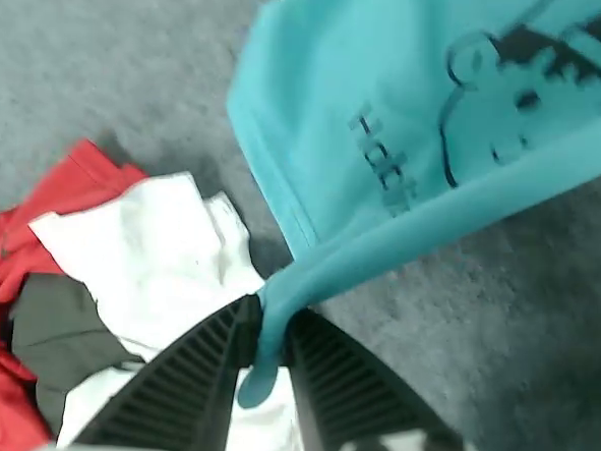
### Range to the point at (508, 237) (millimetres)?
Looks like 238 millimetres.

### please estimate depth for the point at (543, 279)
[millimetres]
Roughly 231 millimetres from the viewpoint.

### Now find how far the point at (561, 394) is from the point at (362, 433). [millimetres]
approx 187 millimetres

